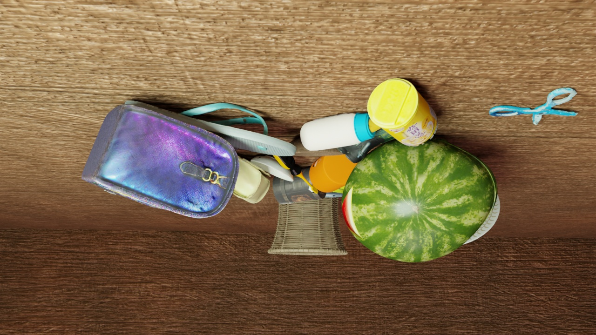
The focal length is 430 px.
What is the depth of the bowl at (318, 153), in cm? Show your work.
Edges: (293, 139), (341, 154)
Actual span ≈ 9.2 cm
Span in pixels = √((341 − 293)² + (154 − 139)²) = 50 px
Distance = focal length × actual span ÷ span in pixels = 430 × 9.2 ÷ 50 = 79.1 cm
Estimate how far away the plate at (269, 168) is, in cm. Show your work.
Edges: (252, 158), (293, 180)
Actual span ≈ 10.2 cm
Span in pixels = √((293 − 252)² + (180 − 158)²) = 47 px
Distance = focal length × actual span ÷ span in pixels = 430 × 10.2 ÷ 47 = 93.3 cm
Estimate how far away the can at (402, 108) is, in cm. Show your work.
Edges: (378, 84), (424, 142)
Actual span ≈ 10.0 cm
Span in pixels = √((424 − 378)² + (142 − 84)²) = 74 px
Distance = focal length × actual span ÷ span in pixels = 430 × 10.0 ÷ 74 = 58.1 cm
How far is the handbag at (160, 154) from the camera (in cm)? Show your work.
Edges: (96, 137), (233, 188)
Actual span ≈ 22.9 cm
Span in pixels = √((233 − 96)² + (188 − 137)²) = 146 px
Distance = focal length × actual span ÷ span in pixels = 430 × 22.9 ÷ 146 = 67.4 cm
